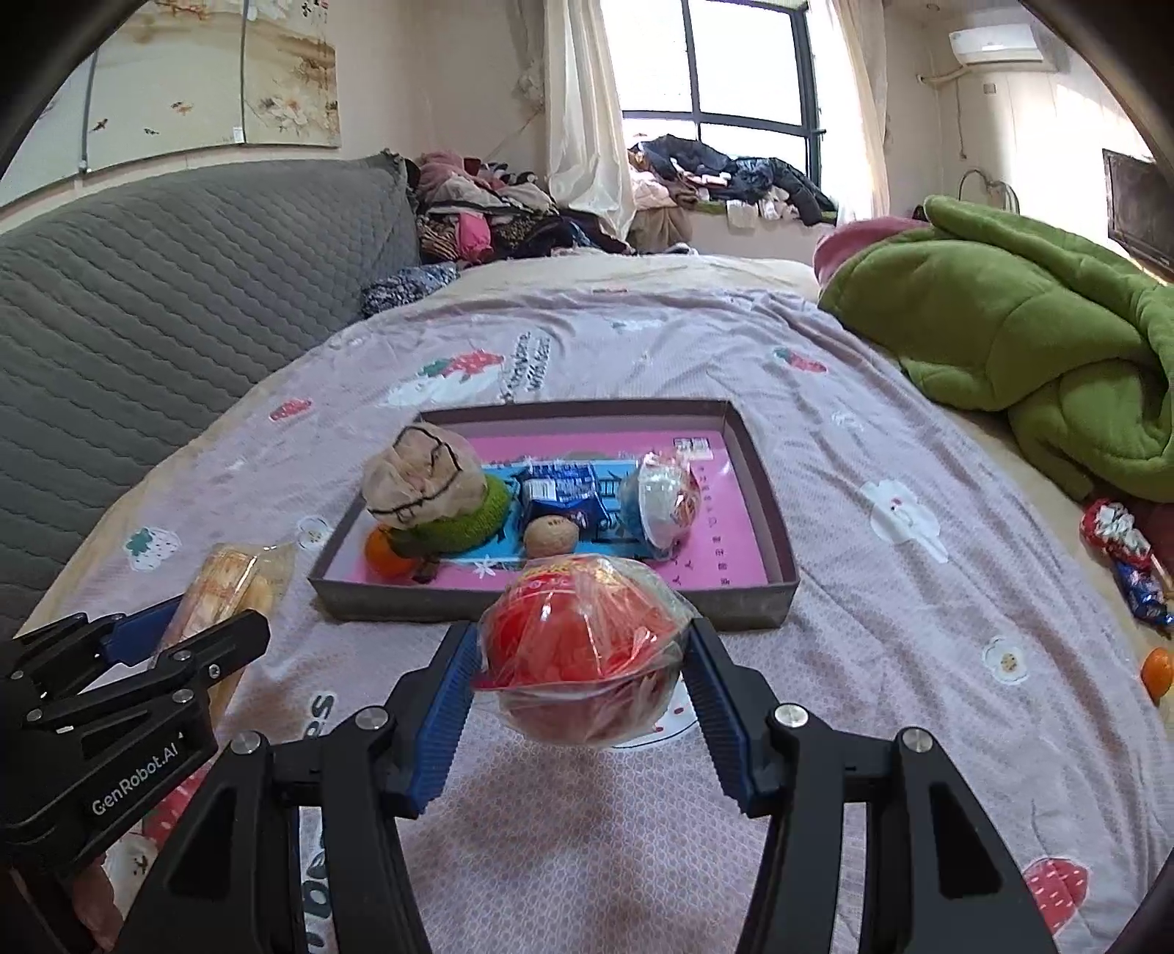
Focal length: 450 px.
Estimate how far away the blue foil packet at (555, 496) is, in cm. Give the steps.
Real size: about 5.5 cm
Edges: (520, 493), (601, 500)
Apparent size = sqrt((601 - 520)^2 + (500 - 493)^2) = 81 px
Distance = focal length * real size / apparent size = 450 * 5.5 / 81 = 30.6 cm
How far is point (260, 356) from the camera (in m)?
0.752
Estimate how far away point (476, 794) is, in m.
0.168
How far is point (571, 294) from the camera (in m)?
0.801
